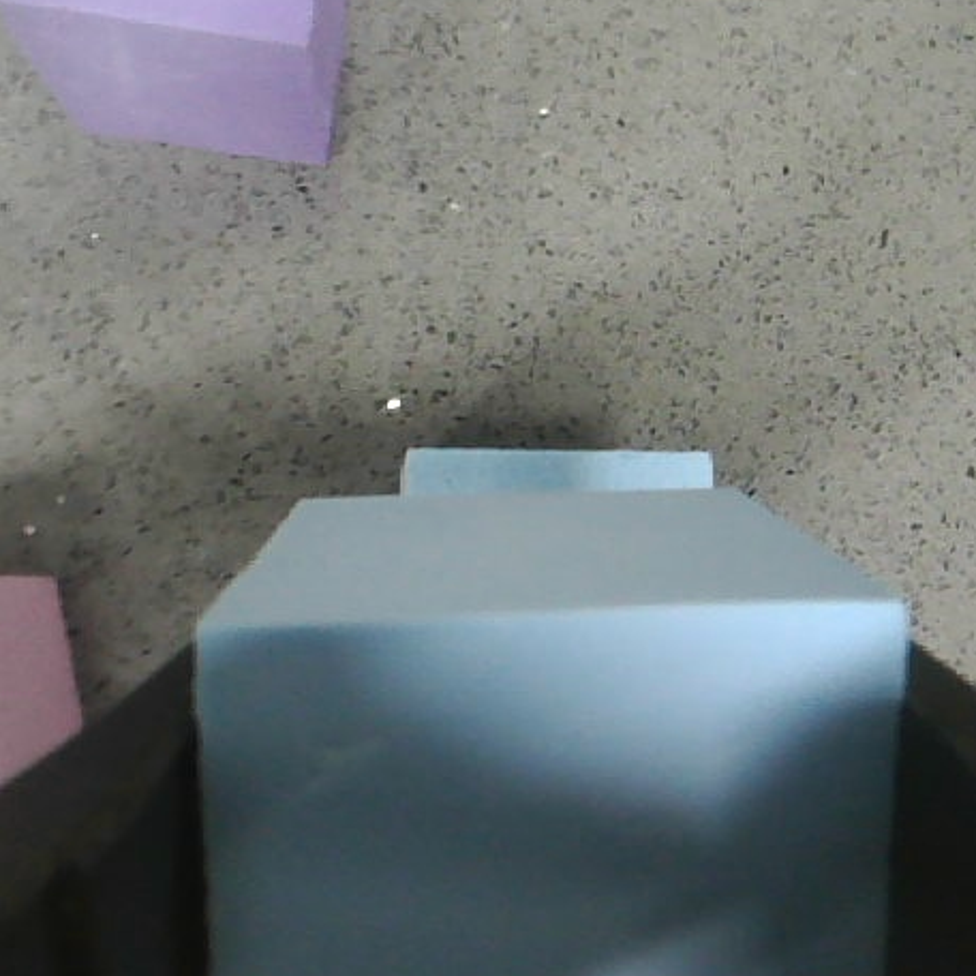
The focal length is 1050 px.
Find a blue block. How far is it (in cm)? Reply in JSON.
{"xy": [542, 743], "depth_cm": 9.0}
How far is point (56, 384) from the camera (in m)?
0.246
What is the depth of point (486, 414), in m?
0.260
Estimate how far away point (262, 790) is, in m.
0.089
